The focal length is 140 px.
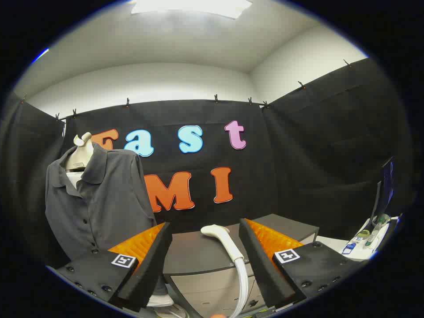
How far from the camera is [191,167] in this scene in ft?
3.70

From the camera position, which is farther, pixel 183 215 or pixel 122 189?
pixel 183 215

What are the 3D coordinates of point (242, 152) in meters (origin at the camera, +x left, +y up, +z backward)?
(-0.301, 0.071, -1.354)

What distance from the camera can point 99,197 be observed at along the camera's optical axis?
0.32 m

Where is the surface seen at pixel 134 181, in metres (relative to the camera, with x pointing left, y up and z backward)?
(0.235, -0.077, -0.381)

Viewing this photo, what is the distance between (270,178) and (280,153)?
31.3 cm

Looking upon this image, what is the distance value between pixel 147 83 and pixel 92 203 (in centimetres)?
202.0

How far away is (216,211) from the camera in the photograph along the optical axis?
1142 millimetres

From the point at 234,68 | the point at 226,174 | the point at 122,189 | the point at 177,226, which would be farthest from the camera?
the point at 234,68

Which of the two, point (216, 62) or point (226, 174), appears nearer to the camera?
point (226, 174)

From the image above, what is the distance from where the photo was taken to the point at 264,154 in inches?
55.30

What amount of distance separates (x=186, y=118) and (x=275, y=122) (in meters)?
0.92

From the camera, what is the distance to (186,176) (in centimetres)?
108.2

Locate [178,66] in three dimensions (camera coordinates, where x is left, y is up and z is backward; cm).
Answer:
(55.5, 185.8, -190.3)

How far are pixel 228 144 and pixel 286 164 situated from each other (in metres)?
0.62

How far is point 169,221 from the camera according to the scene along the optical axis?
95.4 centimetres

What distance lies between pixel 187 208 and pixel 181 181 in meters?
0.25

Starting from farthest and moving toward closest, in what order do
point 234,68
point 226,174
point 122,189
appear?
1. point 234,68
2. point 226,174
3. point 122,189

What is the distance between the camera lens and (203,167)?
117.3 cm

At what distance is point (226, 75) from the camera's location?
2234mm

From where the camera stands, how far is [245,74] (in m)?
2.41

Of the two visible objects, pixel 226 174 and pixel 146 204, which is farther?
pixel 226 174

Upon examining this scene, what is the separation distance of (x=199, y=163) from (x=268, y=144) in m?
0.78
